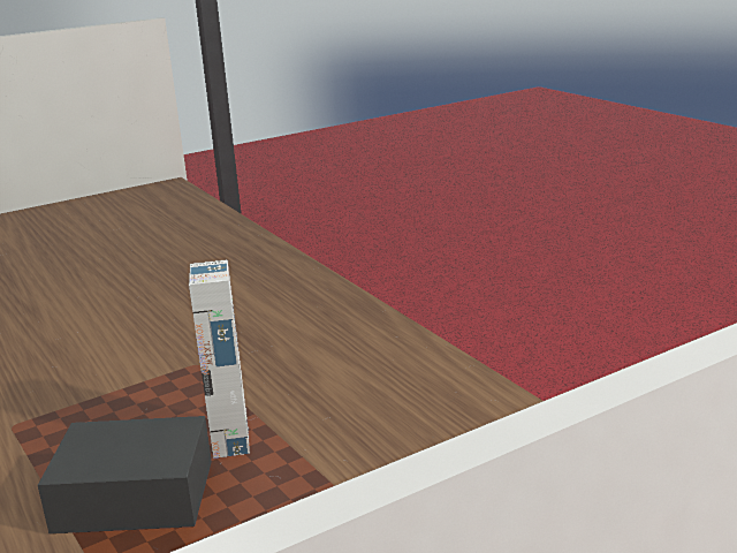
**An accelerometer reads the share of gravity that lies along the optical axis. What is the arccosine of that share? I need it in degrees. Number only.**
67

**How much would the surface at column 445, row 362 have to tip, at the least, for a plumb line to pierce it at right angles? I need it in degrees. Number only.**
0

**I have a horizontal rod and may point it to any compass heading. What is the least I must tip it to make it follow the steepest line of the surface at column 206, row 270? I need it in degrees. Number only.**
0

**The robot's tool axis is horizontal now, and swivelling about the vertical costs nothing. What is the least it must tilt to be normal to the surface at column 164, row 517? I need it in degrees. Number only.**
0

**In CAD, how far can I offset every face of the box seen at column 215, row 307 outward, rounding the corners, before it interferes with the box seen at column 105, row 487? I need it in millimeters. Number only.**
5

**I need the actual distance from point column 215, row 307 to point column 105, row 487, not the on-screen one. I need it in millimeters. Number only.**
194

